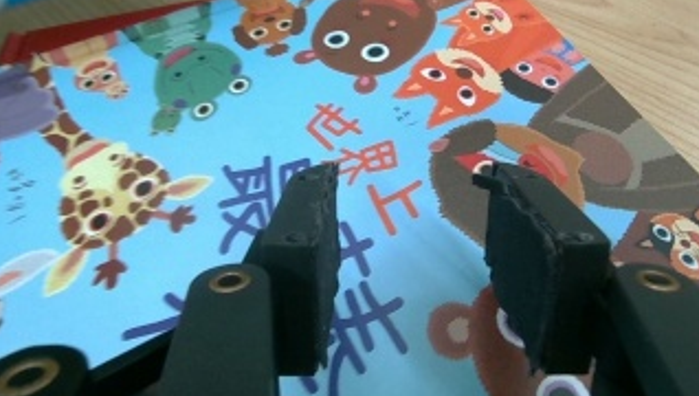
Depth estimate for the animal cover at (163, 130), please. About 15.6 cm
Which is closer to the camera if you compare the surface at (533, 201) and the surface at (658, 309)? The surface at (658, 309)
Which would the camera see as farther away: the surface at (445, 328) or the surface at (86, 146)? The surface at (86, 146)
Find the depth of the surface at (203, 293). About 6.7 cm
